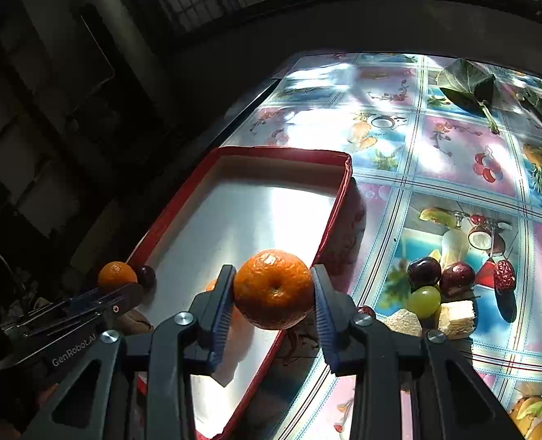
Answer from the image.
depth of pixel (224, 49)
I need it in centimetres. From the viewpoint of this photo, pixel (224, 49) is 129.9 cm away.
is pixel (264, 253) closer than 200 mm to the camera yes
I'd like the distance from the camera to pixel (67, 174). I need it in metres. From where the picture was taken, pixel (67, 174) is about 1.318 m away.
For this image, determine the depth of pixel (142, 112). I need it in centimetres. In camera coordinates, pixel (142, 112) has a depth of 147.8 cm.
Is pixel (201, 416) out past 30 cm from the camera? no
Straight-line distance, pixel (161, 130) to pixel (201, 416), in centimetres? Taking depth into account, pixel (161, 130) and pixel (201, 416) are 159.3 cm apart.
